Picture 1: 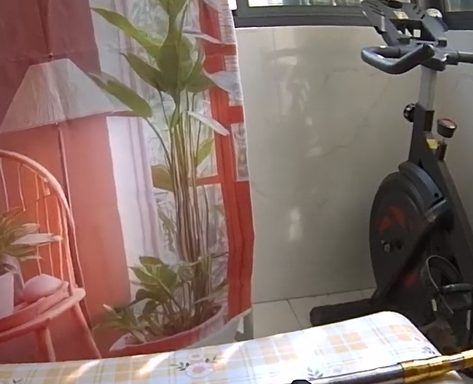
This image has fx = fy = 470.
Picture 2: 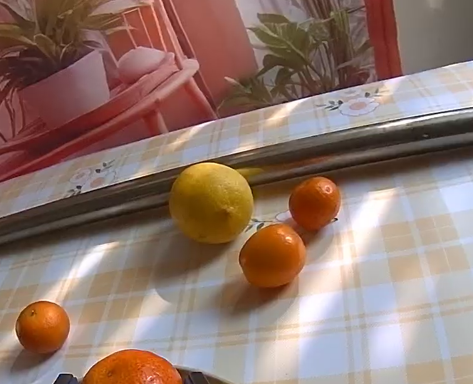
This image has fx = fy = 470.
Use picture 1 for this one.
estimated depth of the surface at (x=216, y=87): 1.107 m
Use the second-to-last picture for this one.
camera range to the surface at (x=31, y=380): 0.584 m
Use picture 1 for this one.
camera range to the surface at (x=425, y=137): 1.220 m
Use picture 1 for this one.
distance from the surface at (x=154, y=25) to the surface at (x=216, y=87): 0.220 m
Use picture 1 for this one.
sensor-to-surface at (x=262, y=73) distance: 1.512 m
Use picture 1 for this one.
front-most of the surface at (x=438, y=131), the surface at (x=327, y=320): the surface at (x=438, y=131)
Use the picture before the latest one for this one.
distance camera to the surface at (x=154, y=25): 0.961 m
